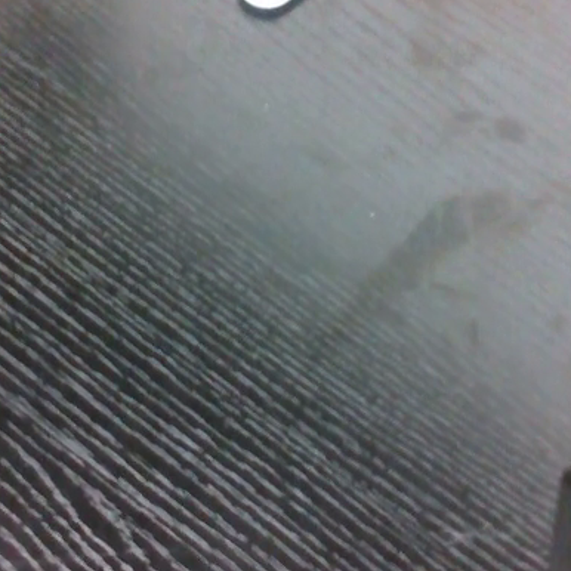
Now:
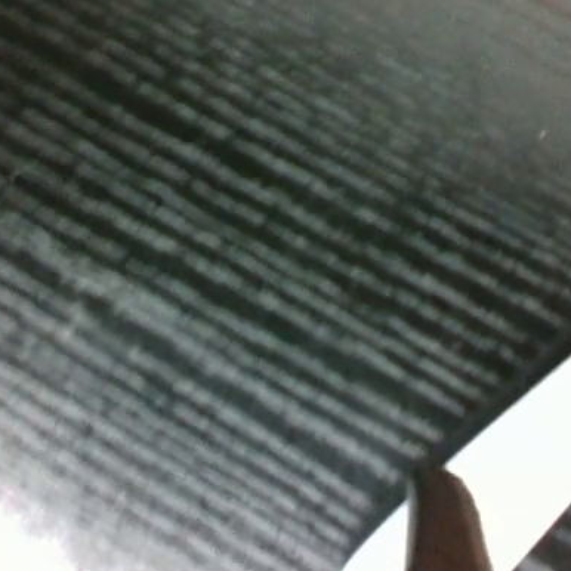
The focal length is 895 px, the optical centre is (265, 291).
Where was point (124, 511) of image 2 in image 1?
out of view
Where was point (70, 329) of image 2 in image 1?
out of view
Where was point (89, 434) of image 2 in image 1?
out of view
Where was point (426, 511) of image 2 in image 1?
on the gripper
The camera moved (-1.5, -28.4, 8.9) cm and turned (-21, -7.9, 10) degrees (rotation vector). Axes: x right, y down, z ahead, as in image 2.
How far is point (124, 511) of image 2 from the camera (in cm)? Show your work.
In image 1: out of view, so can't triangulate
Depth ≈ 16.9 cm
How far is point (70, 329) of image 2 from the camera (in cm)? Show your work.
In image 1: out of view, so can't triangulate
Depth ≈ 16.7 cm
